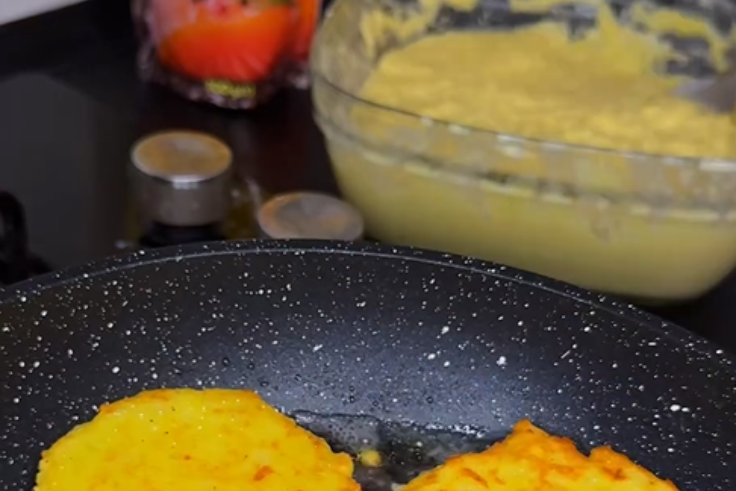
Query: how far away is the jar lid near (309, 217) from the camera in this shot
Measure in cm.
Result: 61.5 cm.
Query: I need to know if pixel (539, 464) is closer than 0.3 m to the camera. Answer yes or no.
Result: No.
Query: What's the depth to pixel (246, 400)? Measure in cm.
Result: 56.5 cm.
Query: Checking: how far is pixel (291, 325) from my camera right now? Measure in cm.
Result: 57.9 cm.
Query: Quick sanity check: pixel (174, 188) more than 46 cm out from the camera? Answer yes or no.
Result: Yes.
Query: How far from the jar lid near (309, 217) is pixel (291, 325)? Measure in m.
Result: 0.053 m.
